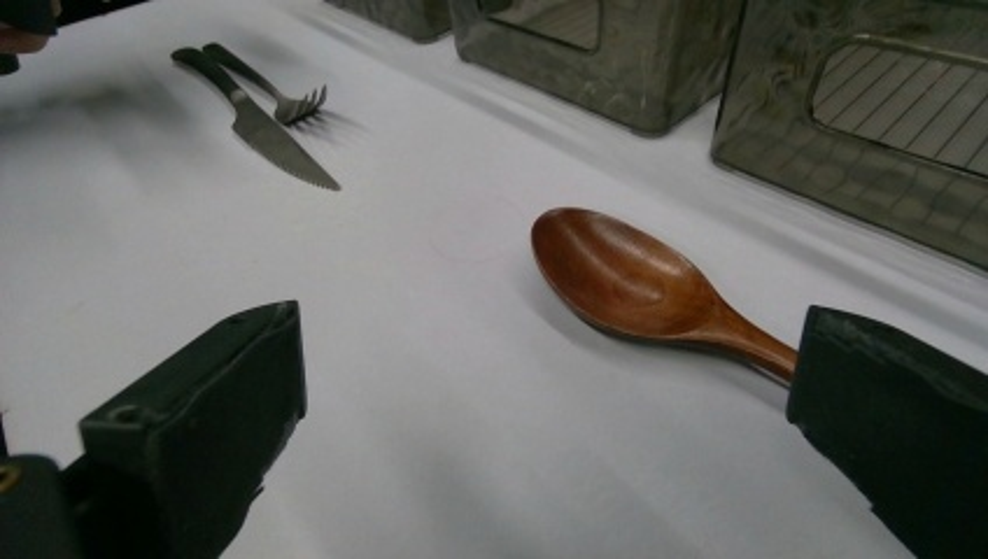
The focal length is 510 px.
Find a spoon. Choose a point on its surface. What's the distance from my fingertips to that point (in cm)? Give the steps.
Where the fingertips would meet: pixel (533, 308), depth ~ 11.2 cm
Spoon: pixel (630, 285), depth ~ 16.1 cm
Ahead = object depth - fingertip depth = 16.1 - 11.2 = 4.9 cm
Right of the fingertips ~ 3.5 cm
Down from the fingertips ~ -0.5 cm
Distance = sqrt(ahead**2 + right**2 + down**2) = sqrt(4.9**2 + 3.5**2 + (-0.5)**2) = 6.0 cm
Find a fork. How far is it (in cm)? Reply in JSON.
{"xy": [292, 110], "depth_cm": 28.4}
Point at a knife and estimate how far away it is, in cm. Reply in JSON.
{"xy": [262, 133], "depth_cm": 27.5}
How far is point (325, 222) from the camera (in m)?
0.220
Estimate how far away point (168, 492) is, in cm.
5.3
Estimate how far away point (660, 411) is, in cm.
14.3
